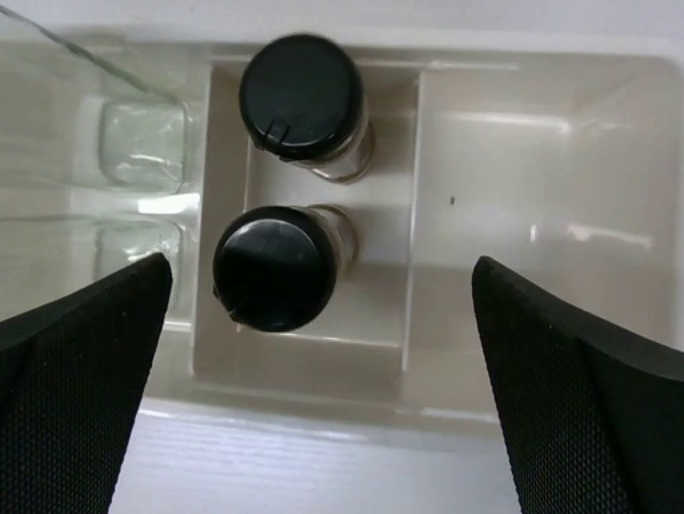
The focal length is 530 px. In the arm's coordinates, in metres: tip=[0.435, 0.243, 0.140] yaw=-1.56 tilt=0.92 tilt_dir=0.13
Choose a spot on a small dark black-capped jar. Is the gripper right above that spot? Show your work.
Small dark black-capped jar: pixel (303, 100)
Spot straight below the gripper: (328, 263)
Error right in the picture ≈ -0.007 m
Error up in the picture ≈ 0.051 m
Picture right, in the arm's axes = (cos(yaw), sin(yaw)) = (cos(-1.56), sin(-1.56)) = (0.011, -1.000)
Picture up, in the arm's axes = (-sin(yaw), cos(yaw)) = (1.000, 0.011)
Move = error right · picture right + error up · picture up = -0.007 · (0.011, -1.000) + 0.051 · (1.000, 0.011) = (0.051, 0.008) m
Goal = tip + move = (0.435, 0.243) + (0.051, 0.008) = (0.486, 0.251) m
Distance to move = √(0.051² + 0.008²) = 0.052 m
Lined up (within 0.02 m)? 0.052 ≥ 0.02, so no
